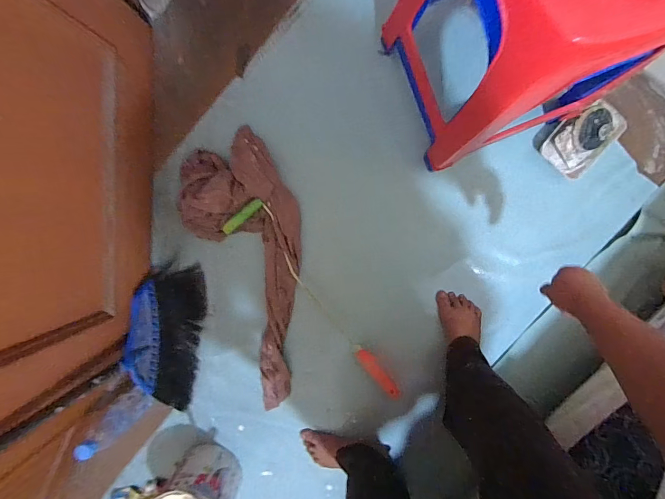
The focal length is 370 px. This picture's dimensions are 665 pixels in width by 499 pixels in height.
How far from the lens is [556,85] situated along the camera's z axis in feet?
1.506

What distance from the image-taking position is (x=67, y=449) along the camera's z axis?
2.693ft

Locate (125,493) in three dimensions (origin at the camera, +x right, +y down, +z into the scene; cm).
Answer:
(-57.2, 67.3, 100.8)

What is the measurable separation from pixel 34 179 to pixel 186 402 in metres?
0.642

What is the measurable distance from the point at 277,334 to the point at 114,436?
0.422 m

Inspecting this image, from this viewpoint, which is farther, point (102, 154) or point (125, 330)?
point (125, 330)

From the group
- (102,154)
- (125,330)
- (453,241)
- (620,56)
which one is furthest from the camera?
(453,241)

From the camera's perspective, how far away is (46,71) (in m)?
0.601

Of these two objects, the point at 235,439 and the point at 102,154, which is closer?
the point at 102,154

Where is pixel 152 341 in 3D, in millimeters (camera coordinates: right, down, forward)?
(-432, 222, 879)

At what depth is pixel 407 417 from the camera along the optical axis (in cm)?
95.6

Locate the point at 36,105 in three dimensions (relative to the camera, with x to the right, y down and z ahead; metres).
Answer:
(-0.475, -0.232, 0.587)

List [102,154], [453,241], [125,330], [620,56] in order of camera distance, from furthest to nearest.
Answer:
[453,241] → [125,330] → [102,154] → [620,56]

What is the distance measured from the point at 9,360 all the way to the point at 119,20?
2.194 feet

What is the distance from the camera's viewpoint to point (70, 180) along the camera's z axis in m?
0.659

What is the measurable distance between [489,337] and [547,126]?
1.710 feet

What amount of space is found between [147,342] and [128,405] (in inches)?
6.83

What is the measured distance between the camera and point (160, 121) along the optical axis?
2.882 ft

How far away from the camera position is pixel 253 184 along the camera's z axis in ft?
2.837

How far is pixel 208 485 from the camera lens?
2.755ft

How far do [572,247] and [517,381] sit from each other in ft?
1.170

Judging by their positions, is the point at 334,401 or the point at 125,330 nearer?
the point at 125,330

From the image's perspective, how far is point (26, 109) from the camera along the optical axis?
0.568 m
